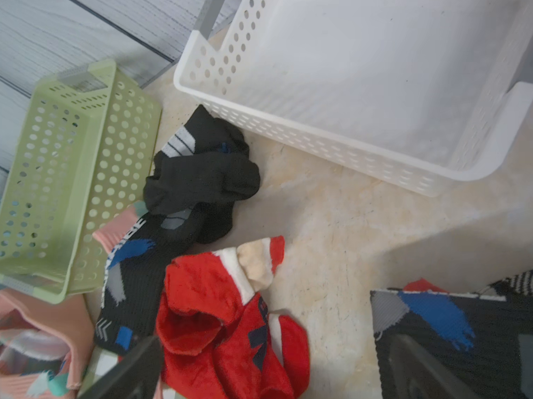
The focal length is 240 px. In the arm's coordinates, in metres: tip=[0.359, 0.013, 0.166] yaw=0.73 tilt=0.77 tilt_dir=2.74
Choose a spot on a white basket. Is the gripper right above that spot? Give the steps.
White basket: at (391, 77)
Where the gripper would land: (338, 295)
Error right in the image ≈ 0.066 m
Error up in the image ≈ 0.208 m
Image right, in the arm's axes = (cos(yaw), sin(yaw)) = (cos(0.73), sin(0.73)) = (0.745, 0.667)
Image up, in the arm's axes = (-sin(yaw), cos(yaw)) = (-0.667, 0.745)
Move = error right × image right + error up × image up = 0.066 × (0.745, 0.667) + 0.208 × (-0.667, 0.745) = (-0.090, 0.199) m
Target = tip + move = (0.359, 0.013) + (-0.090, 0.199) = (0.269, 0.212) m
Distance to move = √((-0.090)² + 0.199²) = 0.218 m
Lined up (within 0.02 m)? 0.218 ≥ 0.02, so no
